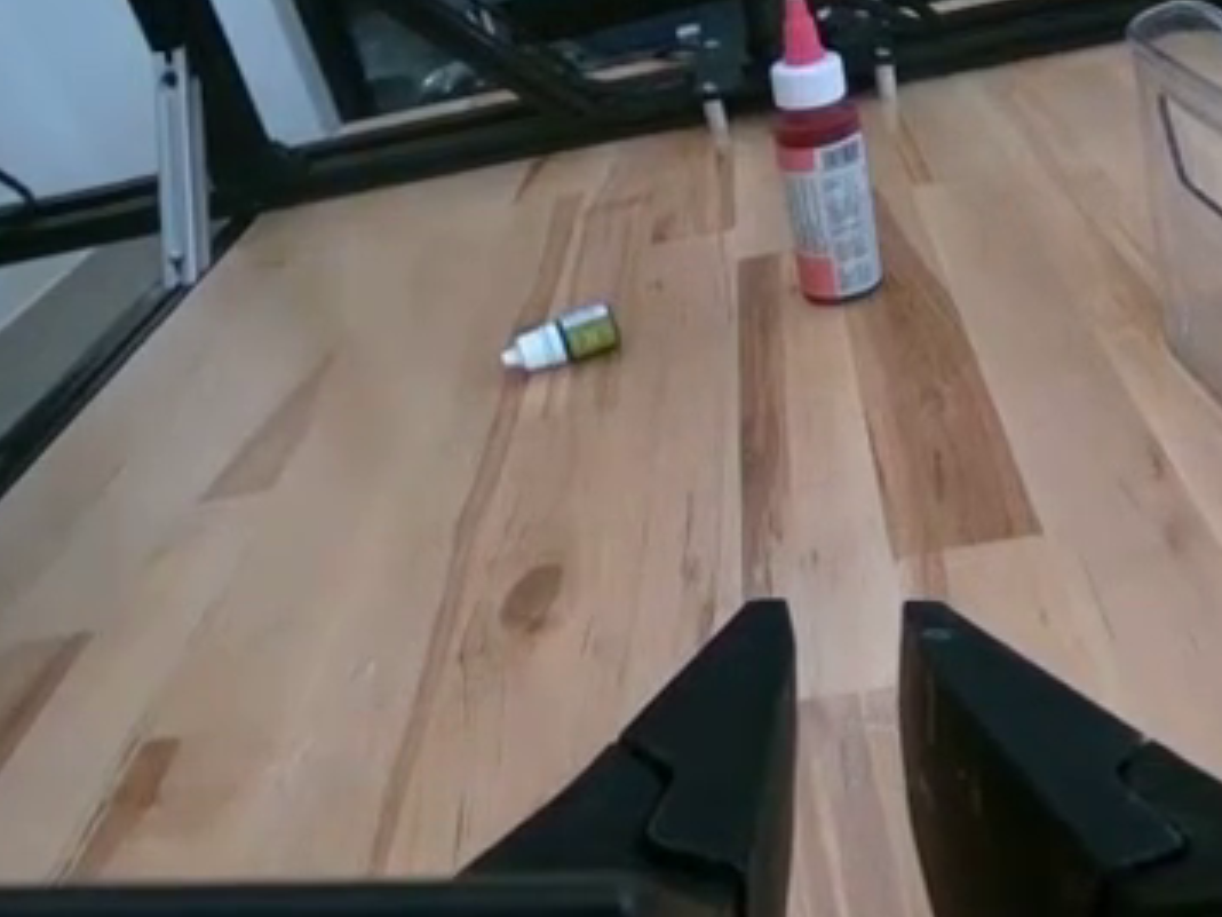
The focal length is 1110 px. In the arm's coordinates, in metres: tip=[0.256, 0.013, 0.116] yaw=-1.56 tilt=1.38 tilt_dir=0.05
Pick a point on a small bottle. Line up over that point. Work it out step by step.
Small bottle: at (818, 118)
Where the gripper would land: below the picture
Error right in the picture ≈ 0.012 m
Error up in the picture ≈ 0.348 m
Picture right, in the arm's axes = (cos(yaw), sin(yaw)) = (cos(-1.56), sin(-1.56)) = (0.011, -1.000)
Picture up, in the arm's axes = (-sin(yaw), cos(yaw)) = (1.000, 0.011)
Move = error right · picture right + error up · picture up = 0.012 · (0.011, -1.000) + 0.348 · (1.000, 0.011) = (0.348, -0.008) m
Goal = tip + move = (0.256, 0.013) + (0.348, -0.008) = (0.604, 0.005) m
Distance to move = √(0.348² + (-0.008)²) = 0.348 m
Lined up before the move (within 0.02 m)? 0.348 ≥ 0.02, so no
